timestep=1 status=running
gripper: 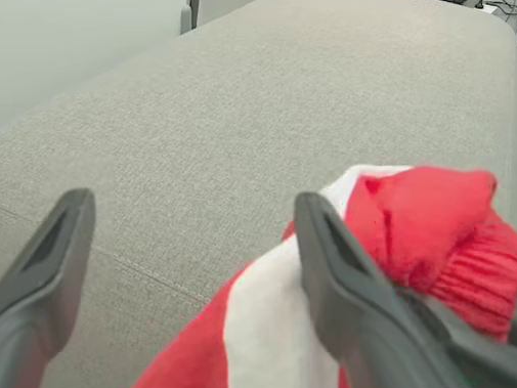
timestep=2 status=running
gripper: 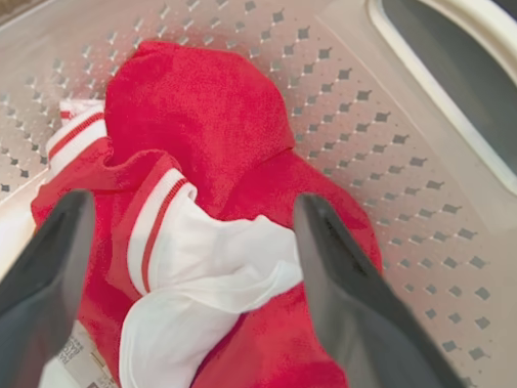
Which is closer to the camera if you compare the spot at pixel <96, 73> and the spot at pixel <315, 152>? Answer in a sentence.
The spot at pixel <96, 73> is nearer the lens.
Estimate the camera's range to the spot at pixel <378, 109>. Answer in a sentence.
I'd estimate 9.3 inches.
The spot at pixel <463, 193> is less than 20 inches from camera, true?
Yes
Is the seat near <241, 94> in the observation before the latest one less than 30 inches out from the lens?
Yes
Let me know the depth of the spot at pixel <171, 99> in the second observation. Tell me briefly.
8.6 inches, roughly.
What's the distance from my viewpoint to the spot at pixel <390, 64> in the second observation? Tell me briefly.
Depth: 8.4 inches.
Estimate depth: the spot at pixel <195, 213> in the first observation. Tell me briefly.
Close to 16.8 inches.
